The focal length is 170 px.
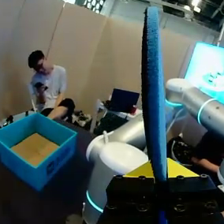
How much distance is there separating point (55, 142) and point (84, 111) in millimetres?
2129

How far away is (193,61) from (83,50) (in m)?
1.795

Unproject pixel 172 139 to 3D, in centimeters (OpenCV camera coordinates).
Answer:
(72.7, 35.7, 194.3)

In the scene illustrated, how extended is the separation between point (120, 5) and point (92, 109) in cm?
630.2

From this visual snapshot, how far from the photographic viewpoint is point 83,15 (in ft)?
7.788

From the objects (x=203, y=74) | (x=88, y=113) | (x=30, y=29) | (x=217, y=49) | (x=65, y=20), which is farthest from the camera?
(x=88, y=113)

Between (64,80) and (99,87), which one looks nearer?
(64,80)

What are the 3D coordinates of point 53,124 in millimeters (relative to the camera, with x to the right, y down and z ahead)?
(-347, 75, 933)

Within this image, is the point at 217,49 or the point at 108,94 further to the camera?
the point at 108,94

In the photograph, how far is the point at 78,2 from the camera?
565.4cm

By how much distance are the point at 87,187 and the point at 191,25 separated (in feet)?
25.090

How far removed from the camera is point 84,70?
9.419 ft

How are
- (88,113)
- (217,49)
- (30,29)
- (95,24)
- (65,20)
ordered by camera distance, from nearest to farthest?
1. (217,49)
2. (30,29)
3. (65,20)
4. (95,24)
5. (88,113)

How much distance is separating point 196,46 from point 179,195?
7.018ft

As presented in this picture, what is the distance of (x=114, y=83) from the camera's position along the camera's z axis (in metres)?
2.691

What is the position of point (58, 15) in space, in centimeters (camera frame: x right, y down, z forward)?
(-90.8, -137.6, 213.8)

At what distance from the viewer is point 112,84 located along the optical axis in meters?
2.717

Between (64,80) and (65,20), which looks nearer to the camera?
(64,80)

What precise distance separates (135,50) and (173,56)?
0.605 m

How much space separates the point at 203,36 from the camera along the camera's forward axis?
5.943m

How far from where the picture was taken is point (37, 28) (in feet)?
6.422

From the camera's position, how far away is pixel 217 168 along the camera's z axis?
1.162 metres

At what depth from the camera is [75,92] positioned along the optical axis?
2.931m
